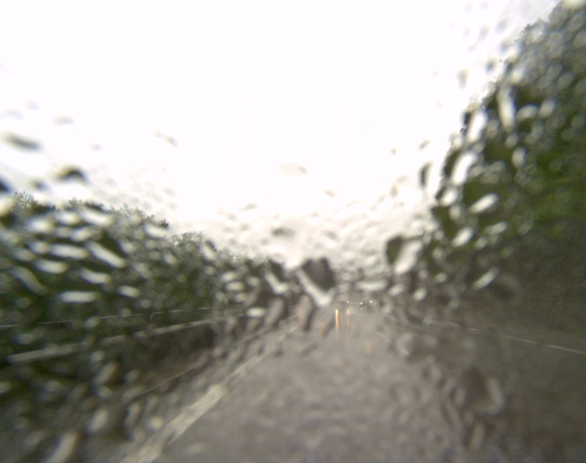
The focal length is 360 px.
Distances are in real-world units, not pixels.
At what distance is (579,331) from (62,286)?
2103 cm

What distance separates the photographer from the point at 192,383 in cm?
691

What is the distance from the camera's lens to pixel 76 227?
27294 mm

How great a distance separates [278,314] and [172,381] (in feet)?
53.1

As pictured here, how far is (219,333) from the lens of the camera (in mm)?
11301

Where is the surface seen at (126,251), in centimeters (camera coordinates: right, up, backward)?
(-1251, -179, -2924)

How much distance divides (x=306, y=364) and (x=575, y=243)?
10.1 metres

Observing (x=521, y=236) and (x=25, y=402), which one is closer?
(x=25, y=402)

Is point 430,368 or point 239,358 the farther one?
point 239,358

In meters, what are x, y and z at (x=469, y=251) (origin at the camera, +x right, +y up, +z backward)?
(11.12, -1.29, -22.09)

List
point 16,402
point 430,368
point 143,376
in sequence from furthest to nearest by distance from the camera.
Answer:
point 430,368 → point 143,376 → point 16,402

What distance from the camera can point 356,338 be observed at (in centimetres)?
1397

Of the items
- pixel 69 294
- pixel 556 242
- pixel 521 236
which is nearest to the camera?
pixel 556 242

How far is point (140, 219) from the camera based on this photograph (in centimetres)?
3467

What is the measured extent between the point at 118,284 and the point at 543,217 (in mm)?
24926

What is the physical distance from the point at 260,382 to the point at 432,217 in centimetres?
7038

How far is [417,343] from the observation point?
11.0 metres

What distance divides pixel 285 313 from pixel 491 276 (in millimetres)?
13978

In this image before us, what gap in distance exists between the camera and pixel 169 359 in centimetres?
782

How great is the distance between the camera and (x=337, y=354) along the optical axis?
392 inches

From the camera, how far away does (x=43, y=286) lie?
1703 cm

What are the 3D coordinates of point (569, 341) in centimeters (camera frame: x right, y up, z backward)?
(820, -319, -965)

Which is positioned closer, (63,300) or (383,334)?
(383,334)
